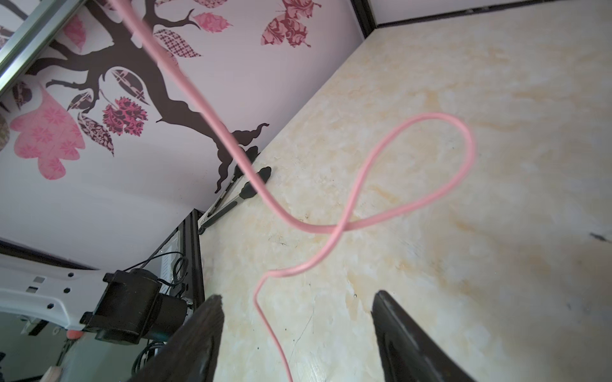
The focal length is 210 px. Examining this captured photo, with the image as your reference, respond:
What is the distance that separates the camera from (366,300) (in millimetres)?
243

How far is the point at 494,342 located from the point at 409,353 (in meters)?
0.179

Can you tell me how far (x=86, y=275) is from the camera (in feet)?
0.957

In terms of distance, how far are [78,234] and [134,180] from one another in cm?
19.2

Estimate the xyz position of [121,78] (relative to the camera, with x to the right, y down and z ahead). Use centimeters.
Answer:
(-38.1, -20.8, 46.7)

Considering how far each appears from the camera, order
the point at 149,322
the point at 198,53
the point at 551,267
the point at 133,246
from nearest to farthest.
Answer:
the point at 551,267
the point at 149,322
the point at 198,53
the point at 133,246

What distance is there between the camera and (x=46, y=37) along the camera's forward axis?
37.7 centimetres

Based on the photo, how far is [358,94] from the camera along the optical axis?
469 millimetres

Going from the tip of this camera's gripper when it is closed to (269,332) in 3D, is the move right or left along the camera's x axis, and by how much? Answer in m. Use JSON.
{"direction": "left", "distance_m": 0.037}

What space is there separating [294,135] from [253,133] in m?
0.161

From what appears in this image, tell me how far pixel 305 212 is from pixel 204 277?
0.256 meters

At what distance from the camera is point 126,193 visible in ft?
1.836

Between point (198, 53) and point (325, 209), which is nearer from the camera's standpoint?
point (325, 209)

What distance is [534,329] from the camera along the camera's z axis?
0.538 feet

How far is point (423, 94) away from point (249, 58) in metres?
0.421

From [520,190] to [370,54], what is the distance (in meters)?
0.437

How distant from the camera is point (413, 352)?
0.063 m

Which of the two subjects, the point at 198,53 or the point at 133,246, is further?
the point at 133,246

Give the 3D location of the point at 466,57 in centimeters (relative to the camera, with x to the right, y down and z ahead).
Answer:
(27.5, -18.8, 34.8)

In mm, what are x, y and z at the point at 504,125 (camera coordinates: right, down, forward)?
(249, -62, 257)

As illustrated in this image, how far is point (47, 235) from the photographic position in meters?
0.522

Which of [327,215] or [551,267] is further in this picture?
[327,215]

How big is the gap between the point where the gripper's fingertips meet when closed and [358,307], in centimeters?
18.5

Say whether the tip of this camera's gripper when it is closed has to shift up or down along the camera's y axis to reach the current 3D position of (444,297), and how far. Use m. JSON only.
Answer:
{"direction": "down", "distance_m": 0.053}

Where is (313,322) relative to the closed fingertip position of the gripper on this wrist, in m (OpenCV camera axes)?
(0.022, 0.113, 0.169)

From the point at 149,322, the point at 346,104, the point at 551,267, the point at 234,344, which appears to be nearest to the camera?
the point at 551,267

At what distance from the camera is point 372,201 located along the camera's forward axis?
0.306 metres
